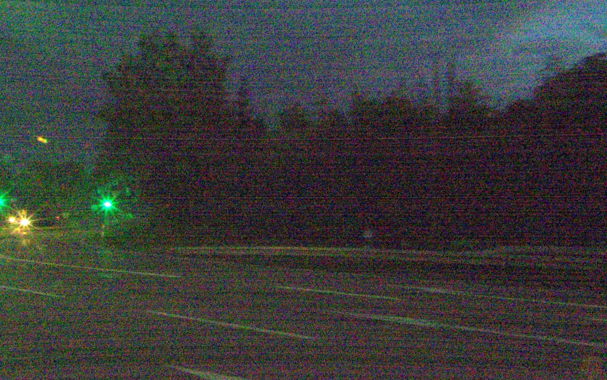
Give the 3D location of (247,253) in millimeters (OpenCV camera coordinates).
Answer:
(-2226, 2400, 16221)

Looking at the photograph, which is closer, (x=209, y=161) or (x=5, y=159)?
(x=209, y=161)

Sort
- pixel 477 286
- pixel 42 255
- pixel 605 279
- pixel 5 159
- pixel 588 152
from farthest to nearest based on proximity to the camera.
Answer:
pixel 5 159
pixel 42 255
pixel 588 152
pixel 605 279
pixel 477 286

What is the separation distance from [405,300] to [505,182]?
8837mm

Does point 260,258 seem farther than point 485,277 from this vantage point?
Yes

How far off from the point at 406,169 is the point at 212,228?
1103 centimetres

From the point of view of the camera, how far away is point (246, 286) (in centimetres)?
973

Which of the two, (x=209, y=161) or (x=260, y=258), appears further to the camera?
(x=209, y=161)

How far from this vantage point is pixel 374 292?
942 centimetres

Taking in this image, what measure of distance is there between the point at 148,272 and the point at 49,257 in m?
6.94

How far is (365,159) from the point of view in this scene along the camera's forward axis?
19.7m

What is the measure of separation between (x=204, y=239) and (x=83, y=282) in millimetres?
12860

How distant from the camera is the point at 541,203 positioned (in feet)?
48.0

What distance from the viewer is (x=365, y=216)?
1846 cm

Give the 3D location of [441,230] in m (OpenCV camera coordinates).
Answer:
(5.21, 1.49, 16.33)

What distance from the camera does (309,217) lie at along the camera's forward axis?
19556 millimetres

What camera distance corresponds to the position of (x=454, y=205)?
16.0 metres

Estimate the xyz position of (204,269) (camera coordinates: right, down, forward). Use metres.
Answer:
(-3.13, 2.42, 12.84)

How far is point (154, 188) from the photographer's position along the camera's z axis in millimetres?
27390

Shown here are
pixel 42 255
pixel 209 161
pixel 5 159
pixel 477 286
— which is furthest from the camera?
pixel 5 159

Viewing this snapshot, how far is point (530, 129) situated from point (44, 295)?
15169mm

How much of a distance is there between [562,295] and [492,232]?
6048 mm

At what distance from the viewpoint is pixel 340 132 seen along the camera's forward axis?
723 inches
